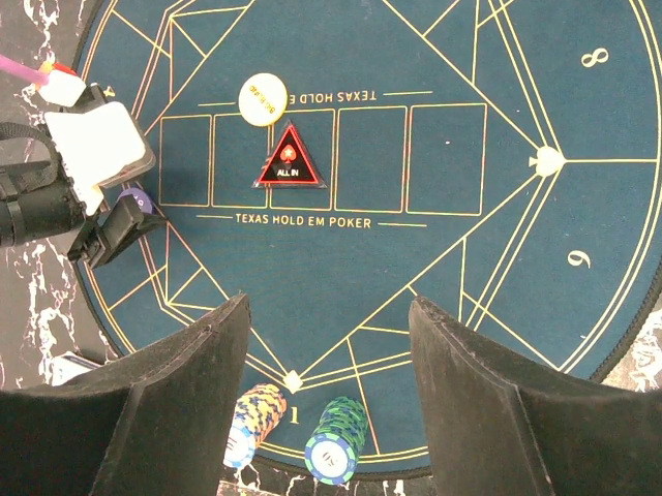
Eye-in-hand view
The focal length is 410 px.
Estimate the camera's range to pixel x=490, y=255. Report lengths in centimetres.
32.4 cm

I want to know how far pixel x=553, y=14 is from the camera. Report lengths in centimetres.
30.1 cm

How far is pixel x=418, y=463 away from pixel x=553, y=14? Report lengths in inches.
14.8 in

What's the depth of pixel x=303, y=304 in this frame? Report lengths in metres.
0.375 m

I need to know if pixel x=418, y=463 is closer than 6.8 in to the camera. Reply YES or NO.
NO

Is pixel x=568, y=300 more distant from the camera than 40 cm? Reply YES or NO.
NO

